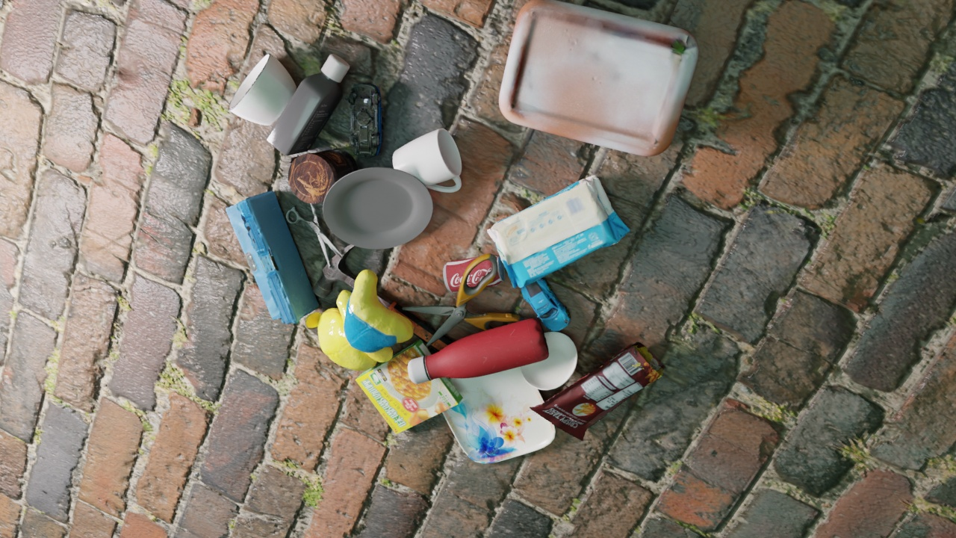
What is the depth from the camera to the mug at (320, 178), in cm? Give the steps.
Edge pixels: (289, 168), (357, 168)
Real size across the line of sight ≈ 11.3 cm
Size in pixels = 357 − 289 = 68 px
Focal length ≈ 690 px
Distance from the camera = focal length × real size ÷ size in pixels = 690 × 11.3 ÷ 68 = 114.7 cm
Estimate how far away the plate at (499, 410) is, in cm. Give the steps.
Edge pixels: (450, 428), (543, 400)
Real size across the line of sight ≈ 17.6 cm
Size in pixels = √((543 − 450)² + (428 − 400)²) = 97 px
Distance from the camera = focal length × real size ÷ size in pixels = 690 × 17.6 ÷ 97 = 125.2 cm
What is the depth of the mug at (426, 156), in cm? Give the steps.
Edge pixels: (392, 160), (461, 160)
Real size across the line of sight ≈ 11.4 cm
Size in pixels = 461 − 392 = 69 px
Distance from the camera = focal length × real size ÷ size in pixels = 690 × 11.4 ÷ 69 = 114.0 cm
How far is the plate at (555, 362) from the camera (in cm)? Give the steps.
Edge pixels: (569, 337), (536, 388)
Real size across the line of sight ≈ 10.4 cm
Size in pixels = √((569 − 536)² + (388 − 337)²) = 61 px
Distance from the camera = focal length × real size ÷ size in pixels = 690 × 10.4 ÷ 61 = 117.6 cm
